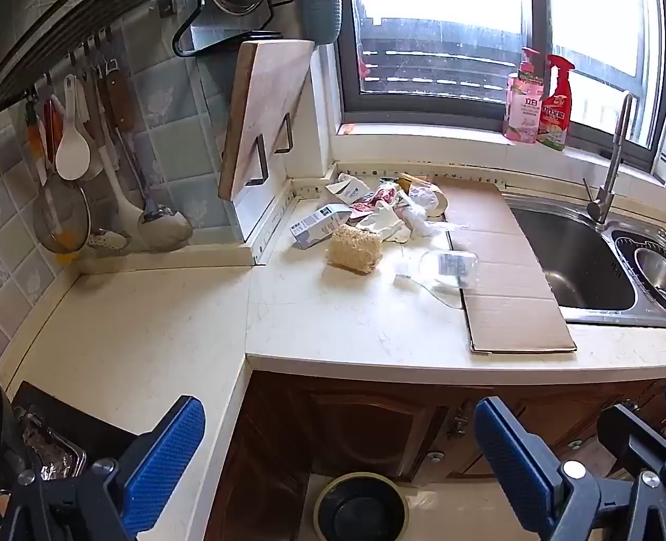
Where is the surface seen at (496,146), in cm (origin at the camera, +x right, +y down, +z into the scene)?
(40.6, -32.4, 69.4)

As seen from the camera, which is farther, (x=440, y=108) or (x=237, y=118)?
(x=440, y=108)

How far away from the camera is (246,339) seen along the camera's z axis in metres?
0.43

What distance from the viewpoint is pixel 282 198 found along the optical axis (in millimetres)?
684

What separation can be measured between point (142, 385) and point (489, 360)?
0.48 meters

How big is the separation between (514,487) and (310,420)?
0.56 metres

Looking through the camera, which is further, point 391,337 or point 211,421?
point 391,337

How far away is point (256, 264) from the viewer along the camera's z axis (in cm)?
55.6

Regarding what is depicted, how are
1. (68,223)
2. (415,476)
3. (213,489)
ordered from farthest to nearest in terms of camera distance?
(415,476) > (68,223) > (213,489)

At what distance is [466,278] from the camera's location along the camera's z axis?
17.76 inches

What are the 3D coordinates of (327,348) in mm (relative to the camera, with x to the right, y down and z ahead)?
(-7, 100, 405)

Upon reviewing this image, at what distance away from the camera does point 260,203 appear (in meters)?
0.60

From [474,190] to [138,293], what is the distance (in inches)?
30.06

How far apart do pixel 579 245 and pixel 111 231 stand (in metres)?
1.06

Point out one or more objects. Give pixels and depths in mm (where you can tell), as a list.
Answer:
- flat cardboard sheet [499,268]: 484 mm
- clear plastic bottle [447,271]
- tap [613,166]
- small carton [319,224]: 562 mm
- cutting board [264,117]: 437 mm
- dark trash bin [361,512]: 782 mm

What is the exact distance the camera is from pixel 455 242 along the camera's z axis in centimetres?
54.5

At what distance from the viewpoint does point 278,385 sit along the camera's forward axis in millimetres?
480

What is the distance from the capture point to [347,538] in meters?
0.72
